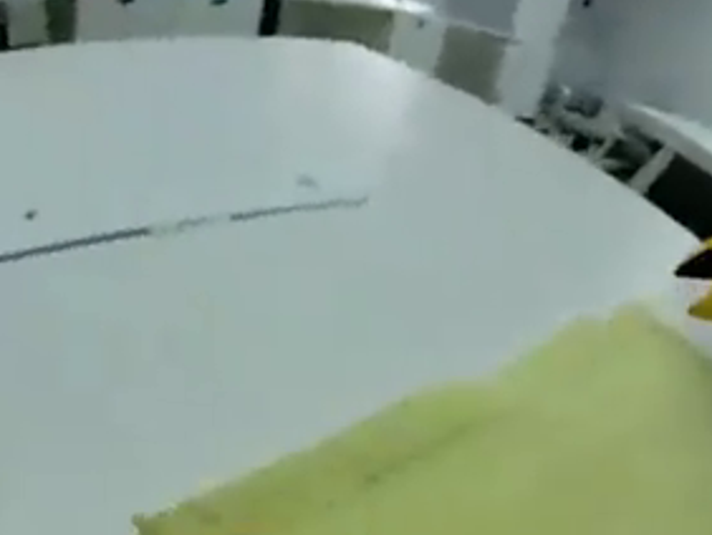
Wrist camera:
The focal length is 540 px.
Operator: The spot at x=334, y=483 and the spot at x=238, y=41: which one is nearer to the camera?
Robot: The spot at x=334, y=483.
Operator: Tell me the distance from the camera to the spot at x=589, y=135. Report lengths in cm.
Robot: 286.0 centimeters.
Operator: Which of the spot at x=397, y=321 and the spot at x=450, y=450 is at the front, depth-wise?
Robot: The spot at x=450, y=450.
